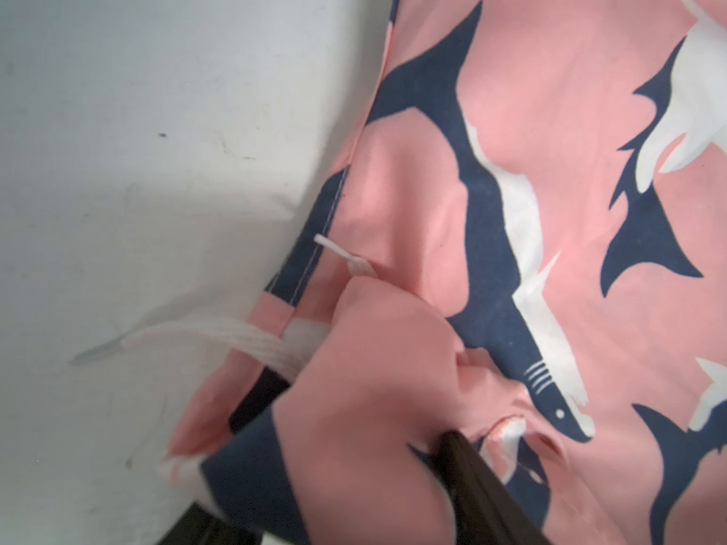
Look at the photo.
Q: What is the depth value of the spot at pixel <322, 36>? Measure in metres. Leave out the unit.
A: 0.093
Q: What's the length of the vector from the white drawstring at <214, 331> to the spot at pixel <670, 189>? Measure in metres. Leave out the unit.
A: 0.175
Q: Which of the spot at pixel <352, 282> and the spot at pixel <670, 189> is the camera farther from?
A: spot at pixel <670, 189>
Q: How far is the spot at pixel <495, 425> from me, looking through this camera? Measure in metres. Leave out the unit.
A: 0.106
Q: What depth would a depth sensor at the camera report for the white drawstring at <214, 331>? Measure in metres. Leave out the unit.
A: 0.088
